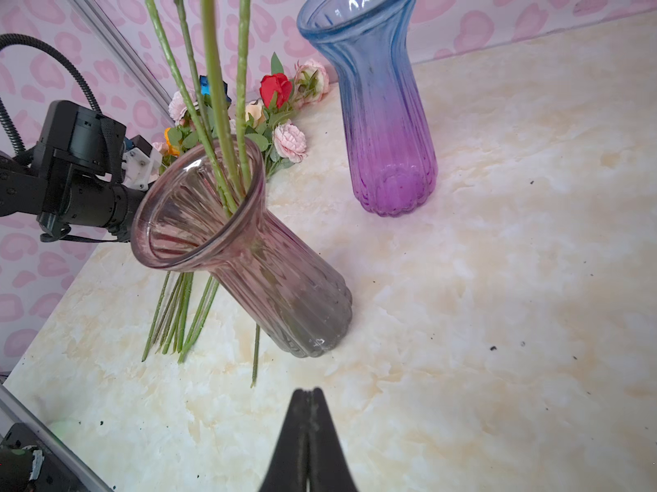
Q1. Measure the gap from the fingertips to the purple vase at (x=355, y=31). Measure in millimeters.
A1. about 218 mm

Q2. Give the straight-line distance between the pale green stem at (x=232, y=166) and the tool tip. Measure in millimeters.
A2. about 134 mm

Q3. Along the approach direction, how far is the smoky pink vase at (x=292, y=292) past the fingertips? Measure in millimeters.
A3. about 124 mm

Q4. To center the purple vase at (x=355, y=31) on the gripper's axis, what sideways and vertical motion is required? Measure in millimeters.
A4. 38 mm right and 127 mm up

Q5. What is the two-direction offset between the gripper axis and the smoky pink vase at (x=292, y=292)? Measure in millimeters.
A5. 8 mm left and 45 mm down

